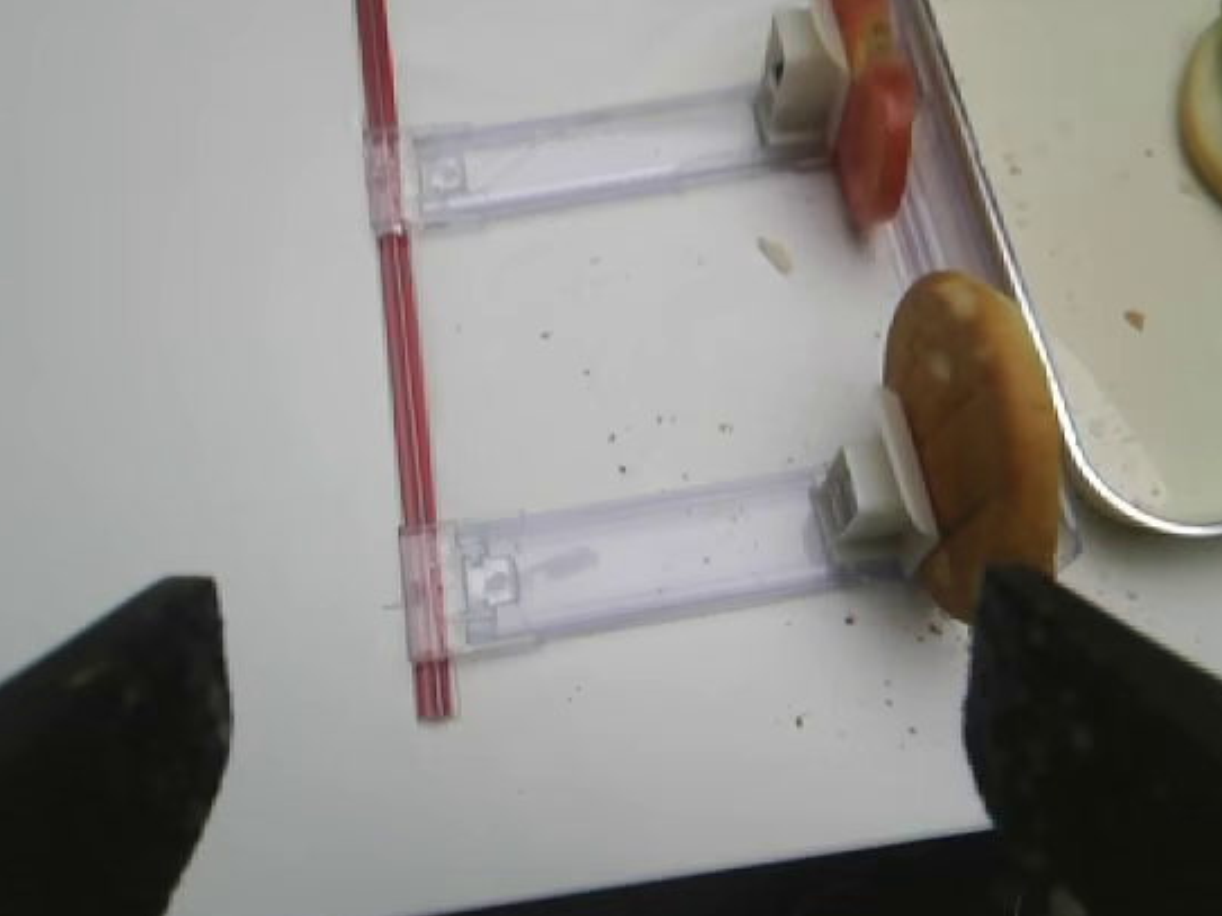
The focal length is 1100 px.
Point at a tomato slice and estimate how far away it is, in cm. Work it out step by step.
Location: (876, 124)
Opposite edges: (864, 231), (880, 60)
Span in pixels = sqrt((880 - 864)**2 + (231 - 60)**2) = 172 px
Actual span ~ 5.0 cm
Distance from the camera = focal length * actual span / span in pixels = 1100 * 5.0 / 172 = 32.0 cm
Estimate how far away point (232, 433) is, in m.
0.342
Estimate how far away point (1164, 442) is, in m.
0.325
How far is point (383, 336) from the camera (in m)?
0.352
